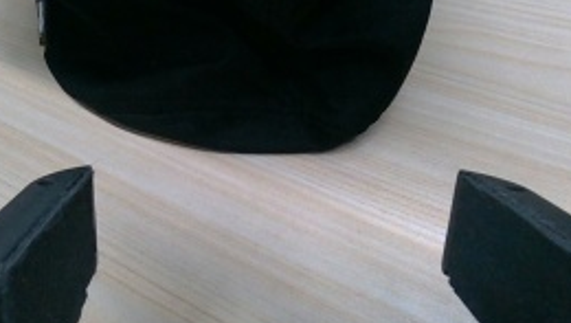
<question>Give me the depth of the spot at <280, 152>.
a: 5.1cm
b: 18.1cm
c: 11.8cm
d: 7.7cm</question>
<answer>b</answer>
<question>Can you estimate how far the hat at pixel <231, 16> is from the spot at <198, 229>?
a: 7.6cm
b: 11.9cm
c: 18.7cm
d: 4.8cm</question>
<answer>a</answer>
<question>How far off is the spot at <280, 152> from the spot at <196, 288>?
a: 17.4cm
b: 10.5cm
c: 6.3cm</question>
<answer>c</answer>
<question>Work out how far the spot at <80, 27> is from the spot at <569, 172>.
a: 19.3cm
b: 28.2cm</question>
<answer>a</answer>
